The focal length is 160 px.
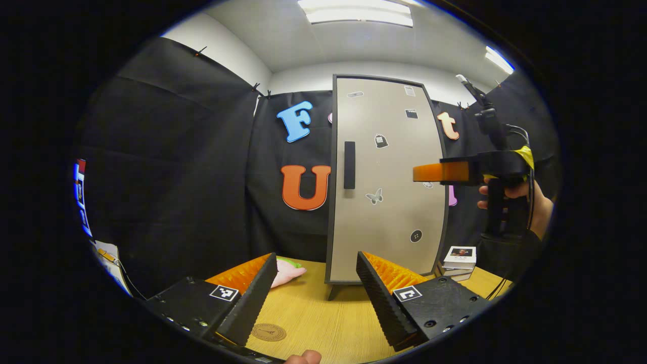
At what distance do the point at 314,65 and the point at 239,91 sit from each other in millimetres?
1294

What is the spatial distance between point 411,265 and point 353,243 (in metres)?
0.214

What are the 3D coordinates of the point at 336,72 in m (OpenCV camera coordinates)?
(0.166, -1.483, 1.466)

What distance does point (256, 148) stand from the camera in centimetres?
98.6

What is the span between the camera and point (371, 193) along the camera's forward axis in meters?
0.438

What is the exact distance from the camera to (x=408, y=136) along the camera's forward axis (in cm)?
44.1

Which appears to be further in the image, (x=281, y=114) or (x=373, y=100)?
(x=281, y=114)

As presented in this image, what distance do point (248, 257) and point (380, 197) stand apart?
978 mm

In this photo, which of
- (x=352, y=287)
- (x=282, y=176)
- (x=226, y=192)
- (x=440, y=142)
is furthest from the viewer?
(x=282, y=176)

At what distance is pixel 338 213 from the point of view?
44.1 centimetres

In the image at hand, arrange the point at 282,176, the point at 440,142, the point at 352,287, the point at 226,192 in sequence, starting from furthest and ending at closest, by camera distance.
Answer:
the point at 282,176
the point at 226,192
the point at 352,287
the point at 440,142

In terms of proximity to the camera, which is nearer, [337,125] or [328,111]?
[337,125]

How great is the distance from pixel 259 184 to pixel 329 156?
1.581 feet

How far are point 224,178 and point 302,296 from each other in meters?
0.786

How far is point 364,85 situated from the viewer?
0.482 m

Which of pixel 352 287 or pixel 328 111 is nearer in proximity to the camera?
pixel 352 287

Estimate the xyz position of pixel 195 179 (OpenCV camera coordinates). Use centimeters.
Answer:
(-65.8, -2.3, 65.2)

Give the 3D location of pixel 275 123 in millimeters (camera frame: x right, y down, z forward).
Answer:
(-332, -482, 1039)

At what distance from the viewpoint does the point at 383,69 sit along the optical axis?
4.338 feet

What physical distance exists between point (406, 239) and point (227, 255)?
0.950m

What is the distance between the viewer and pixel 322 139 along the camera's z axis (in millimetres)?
991

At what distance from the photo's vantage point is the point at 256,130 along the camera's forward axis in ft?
3.287

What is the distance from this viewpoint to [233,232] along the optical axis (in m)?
0.837
